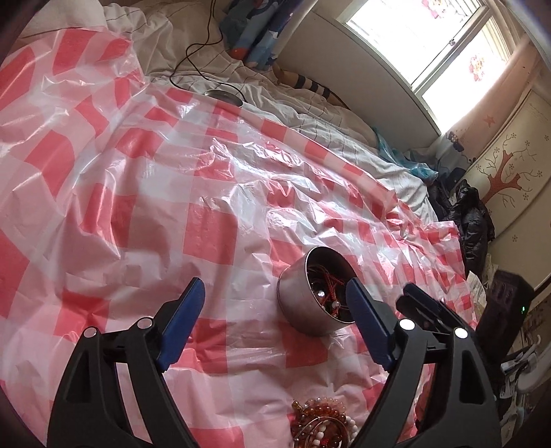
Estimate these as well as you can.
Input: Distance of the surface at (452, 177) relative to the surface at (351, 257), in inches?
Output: roughly 49.9 in
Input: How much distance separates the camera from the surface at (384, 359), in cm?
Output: The camera is 6.2 cm from the surface at (384, 359).
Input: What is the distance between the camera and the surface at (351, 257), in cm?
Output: 33.4 cm, roughly.
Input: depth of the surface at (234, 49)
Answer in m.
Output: Somewhere near 0.529 m.
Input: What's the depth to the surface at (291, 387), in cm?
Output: Estimated at 16.6 cm.
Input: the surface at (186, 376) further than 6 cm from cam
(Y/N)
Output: Y
